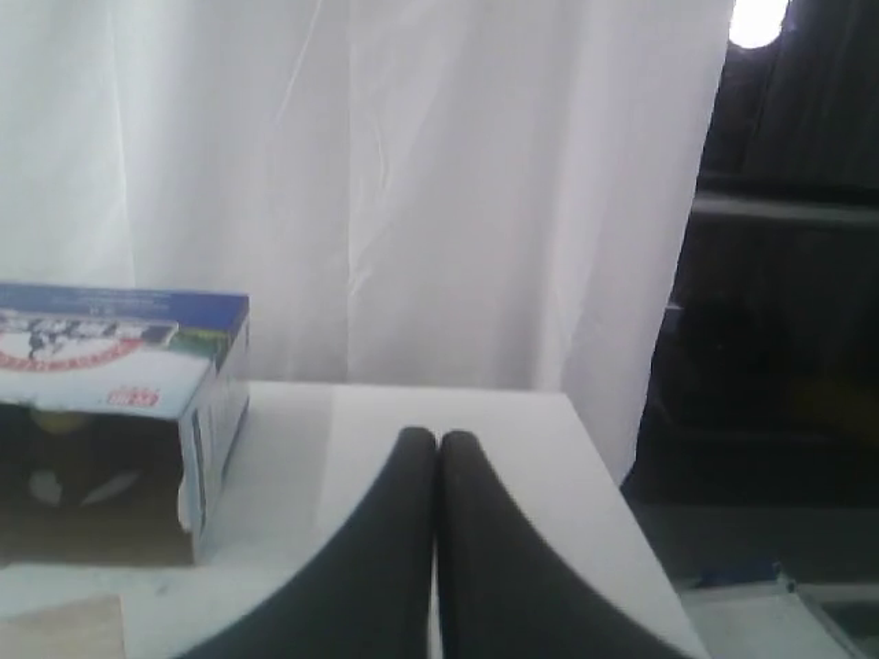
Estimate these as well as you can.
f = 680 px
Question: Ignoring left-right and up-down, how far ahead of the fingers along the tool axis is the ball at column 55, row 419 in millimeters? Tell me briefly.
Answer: Still 299 mm.

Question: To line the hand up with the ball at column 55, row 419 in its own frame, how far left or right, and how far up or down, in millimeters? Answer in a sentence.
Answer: It's 250 mm to the left and 160 mm down.

